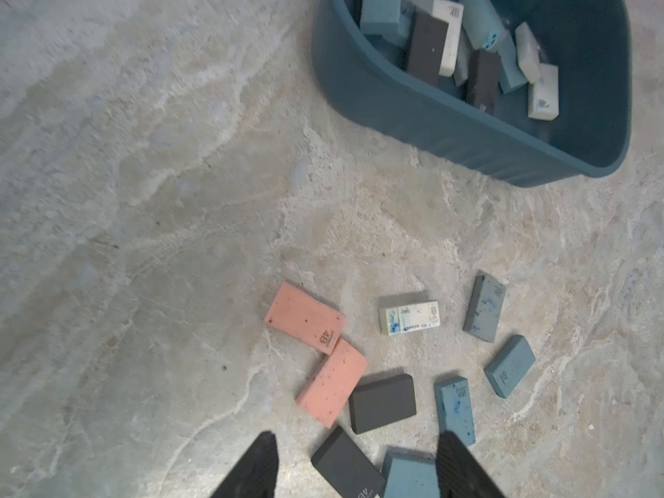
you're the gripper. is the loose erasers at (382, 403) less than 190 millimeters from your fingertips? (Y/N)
Y
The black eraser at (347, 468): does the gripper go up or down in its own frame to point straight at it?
down
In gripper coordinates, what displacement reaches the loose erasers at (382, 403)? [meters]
right: 0.015 meters, then down: 0.071 meters, then forward: 0.076 meters
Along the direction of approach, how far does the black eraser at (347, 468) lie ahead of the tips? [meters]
0.051 meters
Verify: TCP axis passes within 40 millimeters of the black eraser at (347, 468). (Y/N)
N
